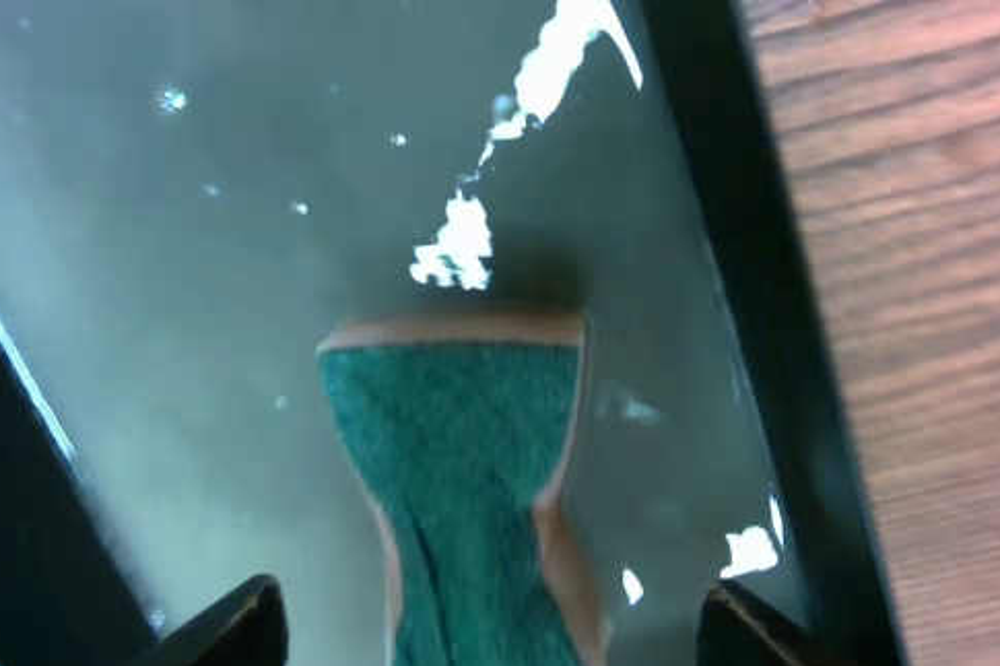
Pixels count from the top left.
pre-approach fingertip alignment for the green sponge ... 8 mm left, 13 mm up
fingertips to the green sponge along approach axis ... 46 mm
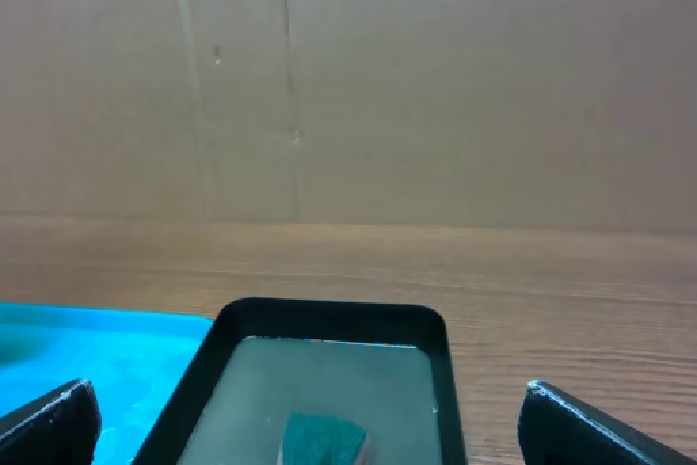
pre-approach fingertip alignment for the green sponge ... 10 mm right, 153 mm down
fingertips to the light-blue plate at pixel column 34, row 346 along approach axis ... 263 mm
